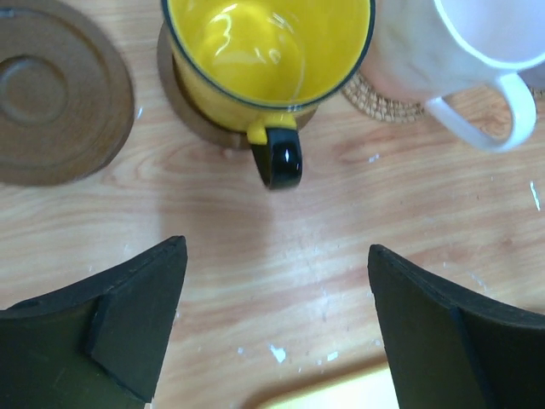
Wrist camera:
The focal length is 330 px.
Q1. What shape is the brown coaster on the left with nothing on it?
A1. Round

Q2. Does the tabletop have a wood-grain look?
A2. Yes, it does

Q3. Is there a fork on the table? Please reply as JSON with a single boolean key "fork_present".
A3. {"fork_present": false}

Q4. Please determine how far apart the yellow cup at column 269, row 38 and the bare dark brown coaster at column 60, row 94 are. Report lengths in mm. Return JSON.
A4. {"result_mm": 133}

